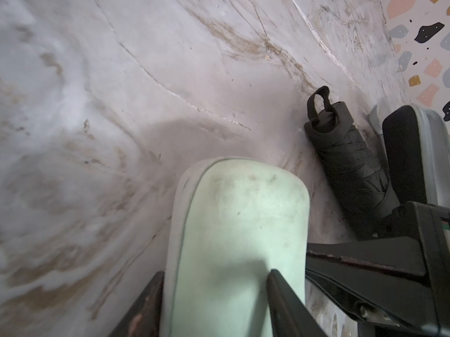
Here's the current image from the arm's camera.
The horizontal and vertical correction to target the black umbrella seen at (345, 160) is 5 inches to the right and 0 inches up.
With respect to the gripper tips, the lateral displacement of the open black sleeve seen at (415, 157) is 9 inches to the right.
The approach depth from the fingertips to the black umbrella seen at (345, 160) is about 4 inches.
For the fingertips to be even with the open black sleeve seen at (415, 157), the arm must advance 6 inches.
